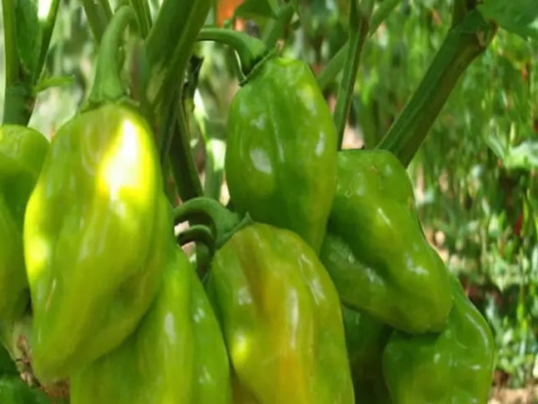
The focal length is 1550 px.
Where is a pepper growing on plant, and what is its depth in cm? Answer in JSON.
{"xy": [93, 226], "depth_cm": 27.2}
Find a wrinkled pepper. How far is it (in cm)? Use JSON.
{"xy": [155, 403], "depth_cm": 27.9}
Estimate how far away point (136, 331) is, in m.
0.284
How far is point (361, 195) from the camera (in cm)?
31.7
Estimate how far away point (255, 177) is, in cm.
30.3
